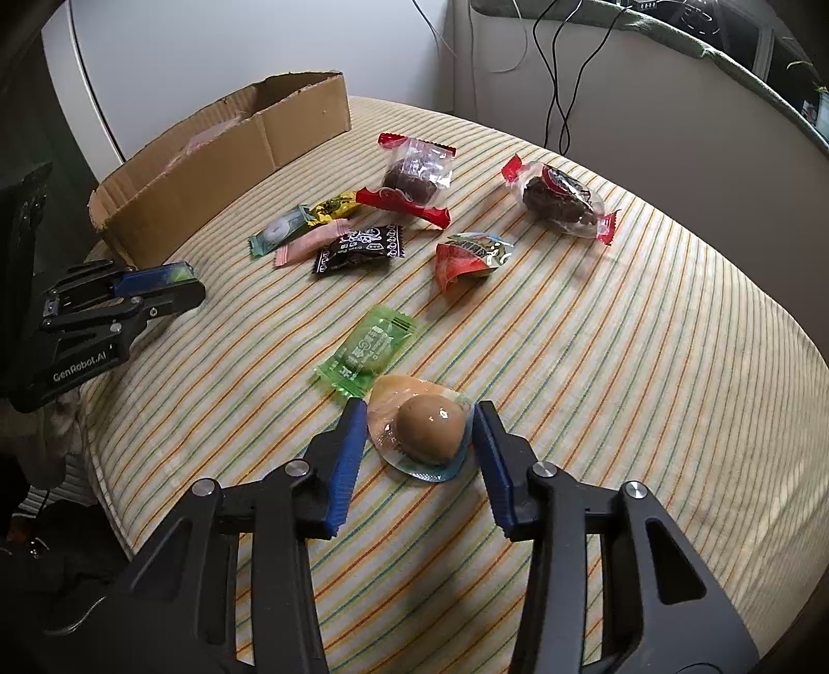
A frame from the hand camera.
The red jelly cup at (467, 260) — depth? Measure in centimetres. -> The red jelly cup at (467, 260) sits about 14.5 cm away.
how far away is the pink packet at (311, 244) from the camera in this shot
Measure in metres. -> I'd say 0.174 m.
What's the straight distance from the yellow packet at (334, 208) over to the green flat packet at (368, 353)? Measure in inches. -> It's about 4.1 in.
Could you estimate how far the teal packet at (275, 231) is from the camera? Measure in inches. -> Depth: 7.3 in.
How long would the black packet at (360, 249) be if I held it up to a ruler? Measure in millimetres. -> My estimate is 49 mm.
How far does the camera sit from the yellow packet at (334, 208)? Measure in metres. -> It's 0.188 m away.
